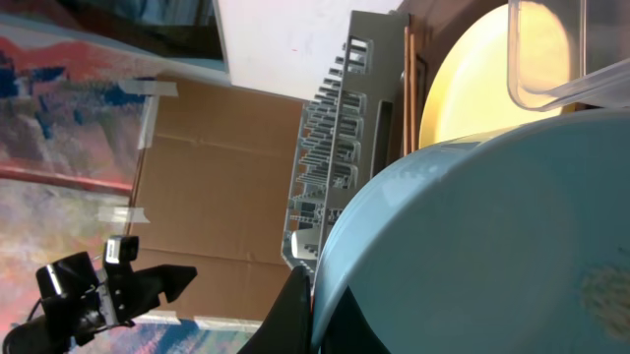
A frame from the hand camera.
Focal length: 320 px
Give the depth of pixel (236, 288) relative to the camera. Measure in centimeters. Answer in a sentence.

The camera depth at pixel (236, 288) is 108.3 centimetres.

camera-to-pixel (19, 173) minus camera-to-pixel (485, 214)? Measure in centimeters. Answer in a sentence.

Depth-wise, pixel (19, 173) exceeds pixel (485, 214) by 91.5 centimetres.

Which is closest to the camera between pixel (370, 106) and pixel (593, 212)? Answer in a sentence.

Between pixel (370, 106) and pixel (593, 212), the one more in the foreground is pixel (593, 212).

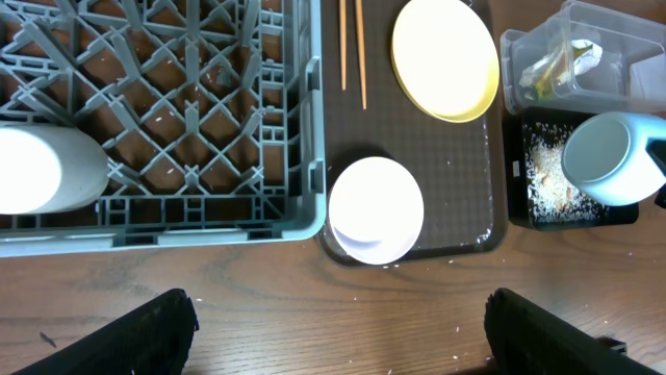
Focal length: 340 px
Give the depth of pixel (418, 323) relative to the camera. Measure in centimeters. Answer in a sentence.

The camera depth at pixel (418, 323) is 44.5 centimetres.

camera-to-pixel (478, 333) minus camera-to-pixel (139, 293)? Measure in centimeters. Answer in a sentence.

Depth-wise, pixel (478, 333) exceeds pixel (139, 293) by 15.2 centimetres.

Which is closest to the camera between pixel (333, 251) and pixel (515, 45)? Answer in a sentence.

Between pixel (333, 251) and pixel (515, 45), the one more in the foreground is pixel (333, 251).

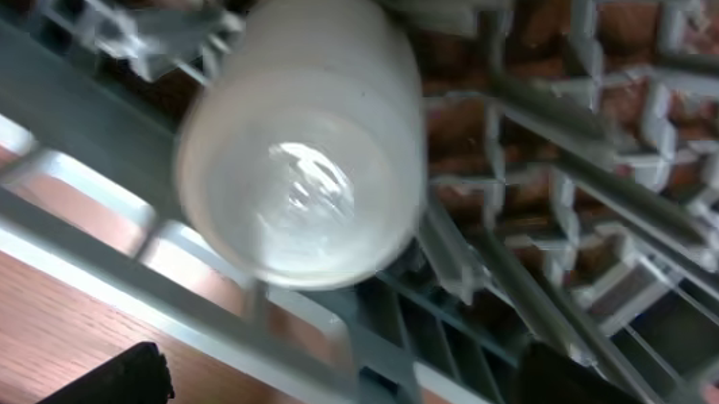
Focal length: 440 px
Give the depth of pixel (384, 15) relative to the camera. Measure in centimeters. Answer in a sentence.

The camera depth at pixel (384, 15) is 15.1 centimetres.

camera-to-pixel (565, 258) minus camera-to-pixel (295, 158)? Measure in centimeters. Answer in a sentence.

Depth-wise, pixel (565, 258) exceeds pixel (295, 158) by 12.8 centimetres.

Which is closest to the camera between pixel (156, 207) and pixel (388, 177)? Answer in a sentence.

Between pixel (156, 207) and pixel (388, 177), the one more in the foreground is pixel (388, 177).

